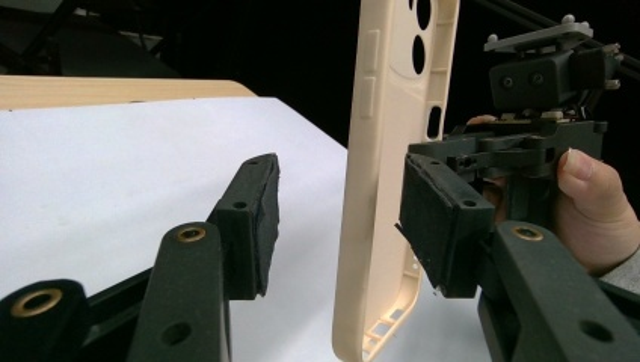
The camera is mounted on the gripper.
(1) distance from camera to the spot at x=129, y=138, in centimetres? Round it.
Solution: 33
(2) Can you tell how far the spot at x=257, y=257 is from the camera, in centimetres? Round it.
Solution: 9
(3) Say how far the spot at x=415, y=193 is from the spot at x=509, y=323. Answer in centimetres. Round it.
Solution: 4
